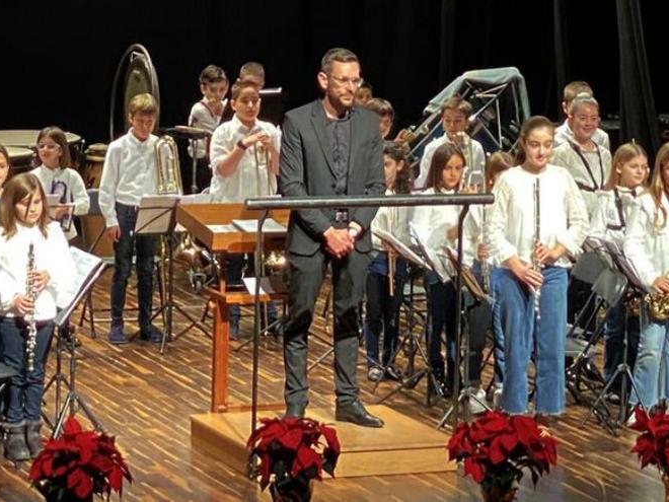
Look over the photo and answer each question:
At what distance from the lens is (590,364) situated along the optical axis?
16.9 m

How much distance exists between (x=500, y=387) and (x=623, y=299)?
1.00 metres

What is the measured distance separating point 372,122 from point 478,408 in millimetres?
2439

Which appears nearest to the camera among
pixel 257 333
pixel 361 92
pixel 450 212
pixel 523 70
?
pixel 257 333

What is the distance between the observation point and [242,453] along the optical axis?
13.4 meters

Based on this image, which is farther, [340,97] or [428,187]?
[428,187]

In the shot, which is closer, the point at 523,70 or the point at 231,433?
the point at 231,433

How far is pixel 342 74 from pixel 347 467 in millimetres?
1853

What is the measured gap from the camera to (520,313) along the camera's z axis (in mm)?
14668

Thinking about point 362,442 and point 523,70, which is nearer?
point 362,442

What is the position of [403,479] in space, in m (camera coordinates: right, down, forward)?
(0.33, 1.08, 13.35)

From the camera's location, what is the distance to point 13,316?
1386cm

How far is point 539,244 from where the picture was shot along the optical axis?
47.4ft

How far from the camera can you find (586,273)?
620 inches

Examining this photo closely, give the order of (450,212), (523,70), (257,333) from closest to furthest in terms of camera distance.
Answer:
(257,333) < (450,212) < (523,70)

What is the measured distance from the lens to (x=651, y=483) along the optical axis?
44.7 feet

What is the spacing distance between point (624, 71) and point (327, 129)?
337 inches

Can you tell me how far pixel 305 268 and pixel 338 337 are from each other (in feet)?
1.49

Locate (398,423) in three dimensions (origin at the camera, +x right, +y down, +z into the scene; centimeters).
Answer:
(32, 86, 1397)

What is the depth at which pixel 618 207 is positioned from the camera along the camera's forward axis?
52.4 ft

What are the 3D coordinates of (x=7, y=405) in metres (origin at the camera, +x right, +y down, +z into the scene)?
(-1.66, 0.78, 14.30)

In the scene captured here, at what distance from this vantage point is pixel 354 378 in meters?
13.7

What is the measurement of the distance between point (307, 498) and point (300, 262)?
267cm
